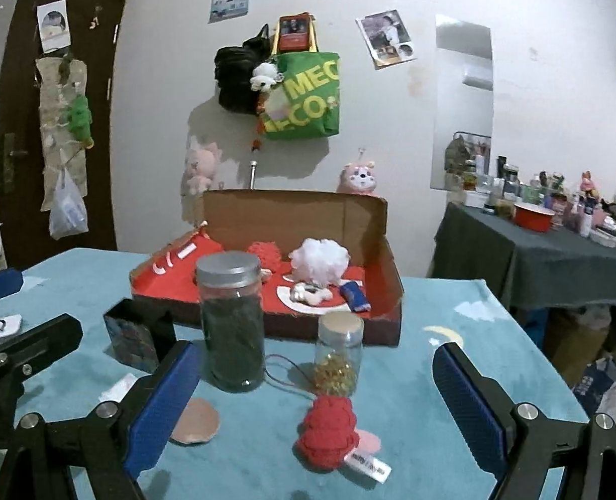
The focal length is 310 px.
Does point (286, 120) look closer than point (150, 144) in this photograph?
Yes

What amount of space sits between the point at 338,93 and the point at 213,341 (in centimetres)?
114.1

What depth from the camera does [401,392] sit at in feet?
0.896

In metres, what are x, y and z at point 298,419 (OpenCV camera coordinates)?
(-0.009, 0.148, 0.243)

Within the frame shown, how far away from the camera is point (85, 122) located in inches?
44.72

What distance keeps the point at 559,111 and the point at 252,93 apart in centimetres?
152.5

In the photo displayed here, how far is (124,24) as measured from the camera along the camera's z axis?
1.247 meters

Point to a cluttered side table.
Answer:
(559,246)

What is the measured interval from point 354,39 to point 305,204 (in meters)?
1.089

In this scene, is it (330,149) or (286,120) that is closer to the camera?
(286,120)

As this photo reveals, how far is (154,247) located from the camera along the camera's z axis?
5.389 ft

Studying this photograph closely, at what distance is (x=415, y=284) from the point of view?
1.748 ft

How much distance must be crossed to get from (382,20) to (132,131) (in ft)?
4.655

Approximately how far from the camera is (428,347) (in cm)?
34.8

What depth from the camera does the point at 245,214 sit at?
59.0cm

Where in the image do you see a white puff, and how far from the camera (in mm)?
(320, 256), 489 mm

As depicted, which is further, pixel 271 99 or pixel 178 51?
pixel 178 51

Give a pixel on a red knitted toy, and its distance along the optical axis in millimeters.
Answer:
[329,429], 202 millimeters

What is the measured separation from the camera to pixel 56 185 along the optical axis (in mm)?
1062

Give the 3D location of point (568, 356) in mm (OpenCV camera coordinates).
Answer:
(1126, 453, 930)
